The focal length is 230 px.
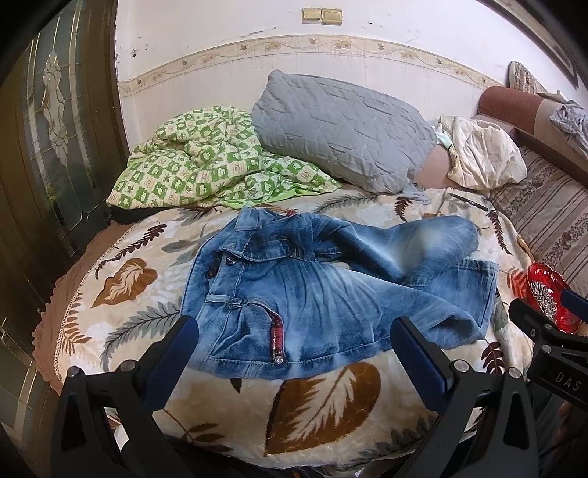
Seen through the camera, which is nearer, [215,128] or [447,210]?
[447,210]

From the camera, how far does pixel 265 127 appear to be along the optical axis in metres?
0.612

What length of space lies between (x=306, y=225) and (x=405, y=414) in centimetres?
29.4

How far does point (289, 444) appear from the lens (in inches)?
6.89

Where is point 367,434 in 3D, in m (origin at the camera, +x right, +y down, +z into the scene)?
(0.081, 0.197, 0.177)

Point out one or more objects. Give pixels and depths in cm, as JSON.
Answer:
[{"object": "jeans", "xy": [331, 294], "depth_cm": 29.6}, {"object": "leaf-print blanket", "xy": [331, 397], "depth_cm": 21.1}]

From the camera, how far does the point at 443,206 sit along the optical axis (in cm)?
54.0

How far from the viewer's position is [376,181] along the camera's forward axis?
1.833 feet

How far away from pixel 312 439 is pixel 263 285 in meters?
0.217

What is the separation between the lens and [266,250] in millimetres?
338

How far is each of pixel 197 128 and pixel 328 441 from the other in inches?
31.98

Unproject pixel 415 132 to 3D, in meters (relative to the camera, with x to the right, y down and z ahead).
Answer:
(0.388, -0.380, 0.560)

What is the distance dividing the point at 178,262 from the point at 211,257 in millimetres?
92

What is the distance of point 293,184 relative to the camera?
0.613 m

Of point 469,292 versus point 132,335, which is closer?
point 132,335

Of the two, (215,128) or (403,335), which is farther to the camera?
(215,128)

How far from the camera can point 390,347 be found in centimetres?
24.2

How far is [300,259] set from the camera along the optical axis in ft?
1.139
